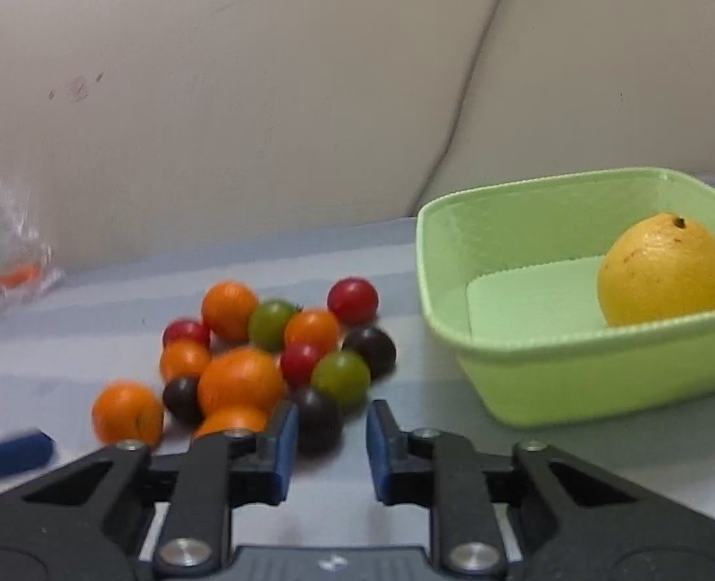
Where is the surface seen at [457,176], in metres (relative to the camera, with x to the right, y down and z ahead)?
(0.080, -0.091, 0.379)

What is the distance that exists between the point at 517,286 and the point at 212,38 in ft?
1.002

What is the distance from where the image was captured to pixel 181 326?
0.258 meters

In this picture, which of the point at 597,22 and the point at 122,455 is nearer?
the point at 122,455

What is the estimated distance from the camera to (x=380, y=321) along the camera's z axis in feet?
0.863

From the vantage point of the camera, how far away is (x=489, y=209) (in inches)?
9.48

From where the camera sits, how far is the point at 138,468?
78mm

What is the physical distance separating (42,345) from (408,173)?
0.334 m

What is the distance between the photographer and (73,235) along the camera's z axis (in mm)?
487

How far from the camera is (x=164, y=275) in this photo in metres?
0.416

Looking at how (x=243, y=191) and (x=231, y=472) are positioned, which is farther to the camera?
(x=243, y=191)

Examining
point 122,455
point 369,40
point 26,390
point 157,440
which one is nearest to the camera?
point 122,455

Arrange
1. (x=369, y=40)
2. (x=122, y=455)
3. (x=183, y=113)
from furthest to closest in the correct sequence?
1. (x=183, y=113)
2. (x=369, y=40)
3. (x=122, y=455)

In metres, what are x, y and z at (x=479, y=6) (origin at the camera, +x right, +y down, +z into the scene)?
(0.091, -0.206, 0.305)

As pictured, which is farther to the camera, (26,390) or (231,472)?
(26,390)

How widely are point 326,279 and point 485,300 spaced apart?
0.118 meters

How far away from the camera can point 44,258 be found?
1.674 ft

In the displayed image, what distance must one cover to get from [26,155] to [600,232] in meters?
0.553

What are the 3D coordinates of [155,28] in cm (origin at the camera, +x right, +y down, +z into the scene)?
(-17.0, -22.8, 35.3)

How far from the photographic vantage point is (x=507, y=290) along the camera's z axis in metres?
0.252

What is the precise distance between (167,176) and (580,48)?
0.372 metres

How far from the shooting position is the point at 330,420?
0.188m

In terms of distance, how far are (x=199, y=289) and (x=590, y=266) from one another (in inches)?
10.94
